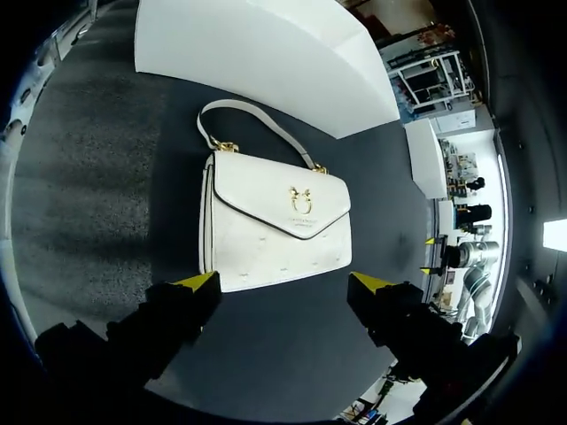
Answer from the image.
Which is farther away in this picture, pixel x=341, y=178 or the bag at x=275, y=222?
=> Pixel x=341, y=178
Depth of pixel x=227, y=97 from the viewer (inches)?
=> 8.8 in
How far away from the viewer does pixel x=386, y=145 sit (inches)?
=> 20.8 in
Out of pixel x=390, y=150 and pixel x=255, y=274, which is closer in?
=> Pixel x=255, y=274
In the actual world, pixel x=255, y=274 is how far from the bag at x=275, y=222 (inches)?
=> 2.1 in
